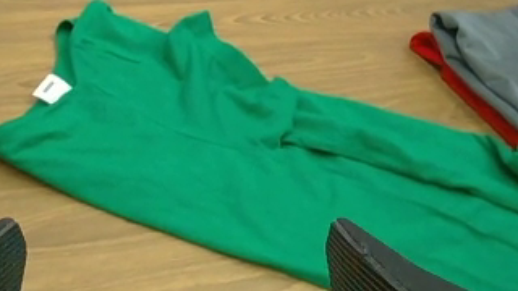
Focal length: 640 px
**I need the image direction: is the green t-shirt at pixel (170, 136) up or down from the small white label in this shot? Answer in JSON.**
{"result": "down"}

**To line up sideways with the small white label, should the gripper move to the left or to the right? Answer in JSON.**
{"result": "left"}

**In the picture, would the green t-shirt at pixel (170, 136) be moved right or left to get to the small white label? Answer in JSON.**
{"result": "left"}

